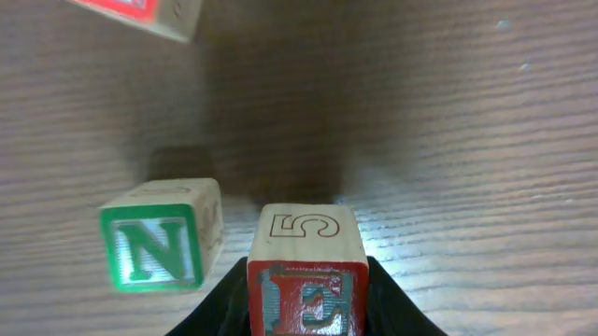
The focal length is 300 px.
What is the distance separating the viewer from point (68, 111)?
114mm

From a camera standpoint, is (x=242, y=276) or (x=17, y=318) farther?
(x=17, y=318)

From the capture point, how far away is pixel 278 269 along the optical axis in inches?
2.83

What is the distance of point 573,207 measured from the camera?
12.3 centimetres

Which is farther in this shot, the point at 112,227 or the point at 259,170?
the point at 259,170

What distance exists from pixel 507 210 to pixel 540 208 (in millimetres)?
14

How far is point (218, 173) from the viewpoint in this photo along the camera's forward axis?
119 millimetres

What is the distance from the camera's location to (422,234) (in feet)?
0.412

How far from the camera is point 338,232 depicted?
0.084 metres

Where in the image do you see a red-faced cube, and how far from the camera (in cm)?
(139, 14), 7.9 cm

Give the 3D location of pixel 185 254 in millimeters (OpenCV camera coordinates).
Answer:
(-36, 27, 93)

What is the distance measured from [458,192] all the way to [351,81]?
0.203 ft

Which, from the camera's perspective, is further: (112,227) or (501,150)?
(501,150)

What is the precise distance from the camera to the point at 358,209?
123mm

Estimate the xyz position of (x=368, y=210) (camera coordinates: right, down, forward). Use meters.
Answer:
(0.027, 0.017, 0.123)

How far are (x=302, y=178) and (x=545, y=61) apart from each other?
0.100 metres

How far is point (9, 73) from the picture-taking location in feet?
0.363

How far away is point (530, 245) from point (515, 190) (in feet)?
0.087
